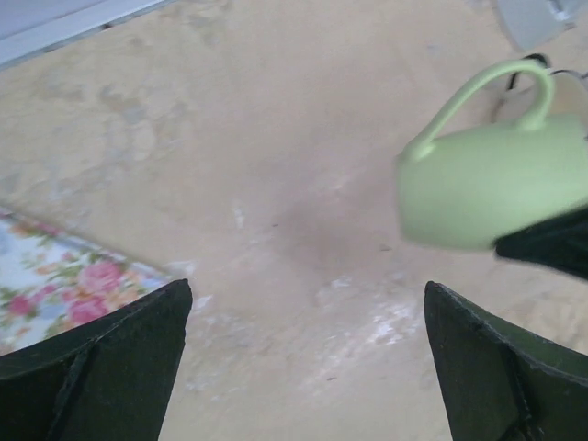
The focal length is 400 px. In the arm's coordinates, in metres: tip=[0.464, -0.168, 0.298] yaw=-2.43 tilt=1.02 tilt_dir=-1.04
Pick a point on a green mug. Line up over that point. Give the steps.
Green mug: pixel (491, 178)
Going straight down, the gripper lands at: (243, 286)
Gap right in the picture ~ 0.108 m
Gap up in the picture ~ 0.058 m
Picture right, in the arm's axes = (cos(yaw), sin(yaw)) = (cos(-2.43), sin(-2.43)) = (-0.757, -0.653)
Picture up, in the arm's axes = (-sin(yaw), cos(yaw)) = (0.653, -0.757)
Move = gap right * picture right + gap up * picture up = 0.108 * (-0.757, -0.653) + 0.058 * (0.653, -0.757) = (-0.044, -0.114) m
New position = tip + move = (0.464, -0.168) + (-0.044, -0.114) = (0.420, -0.282) m
Length of the move = sqrt((-0.044)**2 + (-0.114)**2) = 0.122 m
Lined up before the move (within 0.02 m)? 0.122 >= 0.02, so no
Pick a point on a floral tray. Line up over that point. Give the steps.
Floral tray: pixel (31, 282)
Going straight down, the gripper lands at: (243, 286)
Gap right in the picture ~ -0.190 m
Gap up in the picture ~ 0.003 m
Picture right, in the arm's axes = (cos(yaw), sin(yaw)) = (cos(-2.43), sin(-2.43)) = (-0.757, -0.653)
Picture up, in the arm's axes = (-sin(yaw), cos(yaw)) = (0.653, -0.757)
Move = gap right * picture right + gap up * picture up = -0.190 * (-0.757, -0.653) + 0.003 * (0.653, -0.757) = (0.146, 0.122) m
New position = tip + move = (0.464, -0.168) + (0.146, 0.122) = (0.610, -0.046) m
Length of the move = sqrt(0.146**2 + 0.122**2) = 0.190 m
Lined up before the move (within 0.02 m)? 0.190 >= 0.02, so no
